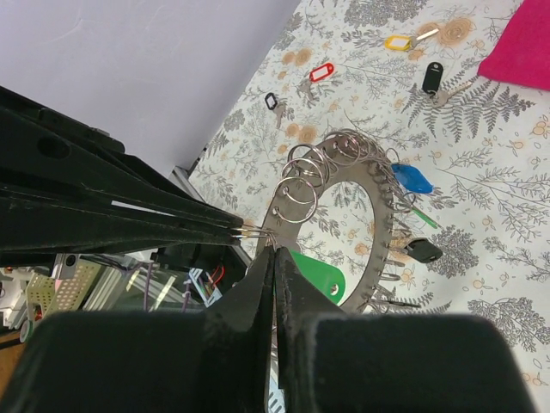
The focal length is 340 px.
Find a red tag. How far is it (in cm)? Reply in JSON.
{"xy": [323, 70], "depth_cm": 61.3}
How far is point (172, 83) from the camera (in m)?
0.73
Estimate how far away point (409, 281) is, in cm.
42.1
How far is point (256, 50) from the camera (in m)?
0.79
